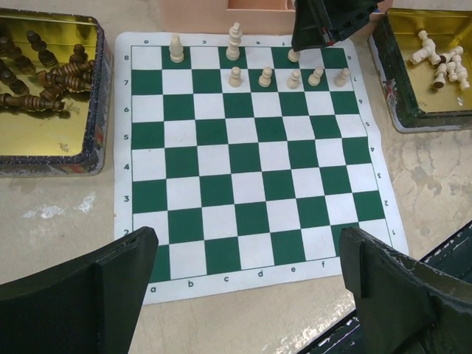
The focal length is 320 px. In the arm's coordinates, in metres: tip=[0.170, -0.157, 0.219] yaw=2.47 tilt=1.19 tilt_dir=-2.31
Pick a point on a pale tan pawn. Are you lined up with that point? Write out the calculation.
Pale tan pawn: pixel (315, 77)
Going straight down, the gripper lands at: (227, 269)
Gap right in the image: about 0.106 m
Gap up in the image: about 0.252 m
Image right, in the arm's axes = (cos(yaw), sin(yaw)) = (cos(2.47), sin(2.47)) = (-0.783, 0.622)
Image up, in the arm's axes = (-sin(yaw), cos(yaw)) = (-0.622, -0.783)
Move = gap right * image right + gap up * image up = 0.106 * (-0.783, 0.622) + 0.252 * (-0.622, -0.783) = (-0.240, -0.131) m
New position = tip + move = (0.170, -0.157) + (-0.240, -0.131) = (-0.070, -0.288) m
Length of the move = sqrt((-0.240)^2 + (-0.131)^2) = 0.273 m
Lined up (within 0.02 m)? 0.273 >= 0.02, so no
